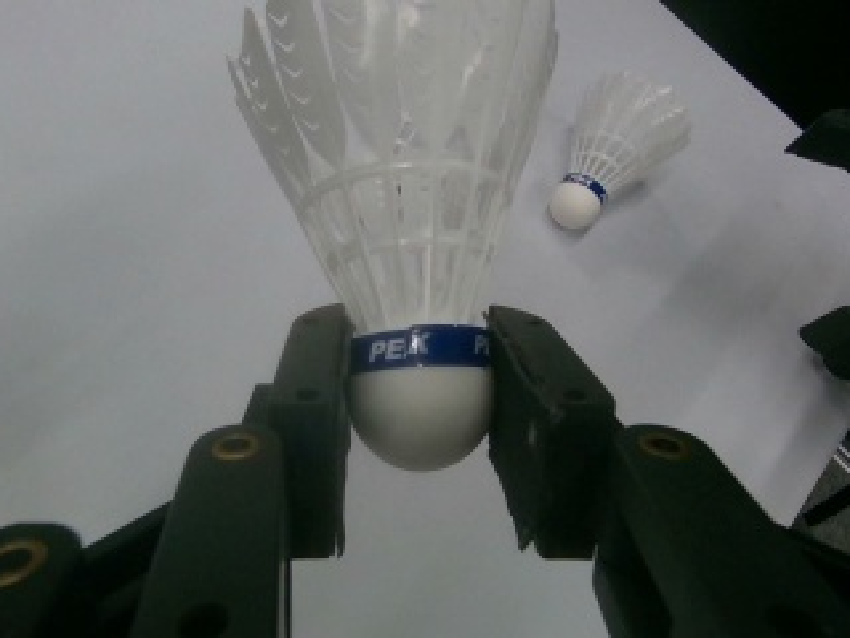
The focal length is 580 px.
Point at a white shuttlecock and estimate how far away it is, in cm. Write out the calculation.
Location: (633, 118)
Opposite edges: (579, 113), (633, 179)
Size in pixels = sqrt((633 - 579)^2 + (179 - 113)^2) = 85 px
Physical size ≈ 4.7 cm
Distance from the camera = focal length * physical size / size in pixels = 580 * 4.7 / 85 = 32.1 cm
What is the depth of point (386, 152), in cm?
7.8
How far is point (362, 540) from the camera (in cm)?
22.5
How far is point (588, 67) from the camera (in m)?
0.38
